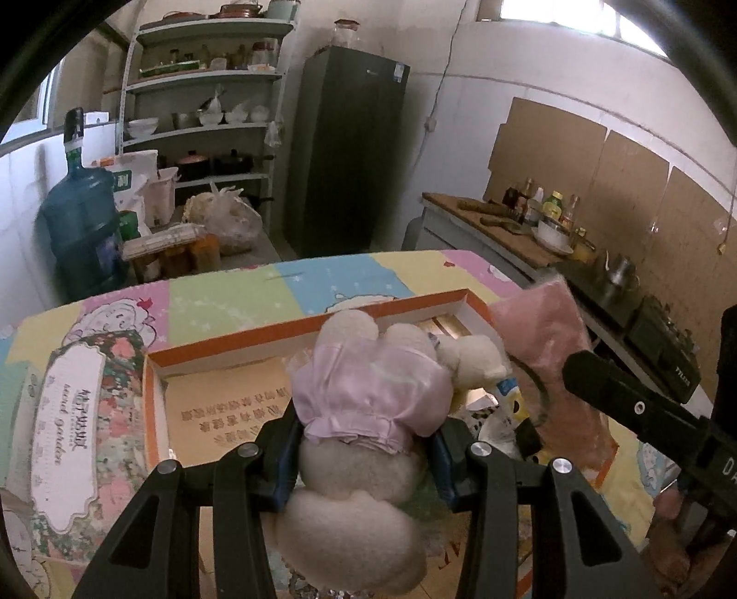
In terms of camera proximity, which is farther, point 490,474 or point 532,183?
point 532,183

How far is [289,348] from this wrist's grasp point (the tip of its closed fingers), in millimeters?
95

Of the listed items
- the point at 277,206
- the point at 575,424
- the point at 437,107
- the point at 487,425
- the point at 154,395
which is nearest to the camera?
the point at 575,424

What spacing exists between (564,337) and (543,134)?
1449 millimetres

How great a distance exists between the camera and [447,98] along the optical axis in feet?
4.351

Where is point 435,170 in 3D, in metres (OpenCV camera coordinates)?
(0.446, -0.977, 1.607)

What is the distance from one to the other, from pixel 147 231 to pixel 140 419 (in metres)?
1.145

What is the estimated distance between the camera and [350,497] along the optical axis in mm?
72

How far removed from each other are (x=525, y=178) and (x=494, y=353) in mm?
1362

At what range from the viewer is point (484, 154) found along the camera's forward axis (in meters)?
1.283

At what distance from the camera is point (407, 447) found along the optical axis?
0.083m

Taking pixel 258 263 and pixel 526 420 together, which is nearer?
pixel 526 420

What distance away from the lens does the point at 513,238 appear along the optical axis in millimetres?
838

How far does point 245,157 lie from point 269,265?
162.3cm

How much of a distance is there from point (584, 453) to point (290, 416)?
0.153 metres

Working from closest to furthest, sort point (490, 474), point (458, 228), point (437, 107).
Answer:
point (490, 474) < point (458, 228) < point (437, 107)

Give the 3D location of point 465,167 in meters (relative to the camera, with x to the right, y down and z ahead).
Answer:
(0.585, -0.913, 1.423)

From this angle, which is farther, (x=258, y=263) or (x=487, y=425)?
(x=258, y=263)

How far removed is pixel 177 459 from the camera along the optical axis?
0.128 meters

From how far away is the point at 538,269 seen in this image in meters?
0.709

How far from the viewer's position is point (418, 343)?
0.103 metres

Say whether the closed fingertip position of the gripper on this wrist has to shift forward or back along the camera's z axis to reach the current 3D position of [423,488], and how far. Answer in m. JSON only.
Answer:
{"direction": "back", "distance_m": 0.040}

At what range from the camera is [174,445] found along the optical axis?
5.26 inches

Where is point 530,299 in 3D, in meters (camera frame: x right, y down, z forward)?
(0.075, -0.010, 0.113)

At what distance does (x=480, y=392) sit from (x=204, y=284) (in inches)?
11.40

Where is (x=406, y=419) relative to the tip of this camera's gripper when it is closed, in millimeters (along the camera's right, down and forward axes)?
(13, -4, -47)

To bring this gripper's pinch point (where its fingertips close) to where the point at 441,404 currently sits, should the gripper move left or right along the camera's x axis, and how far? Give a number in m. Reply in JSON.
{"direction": "right", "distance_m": 0.026}
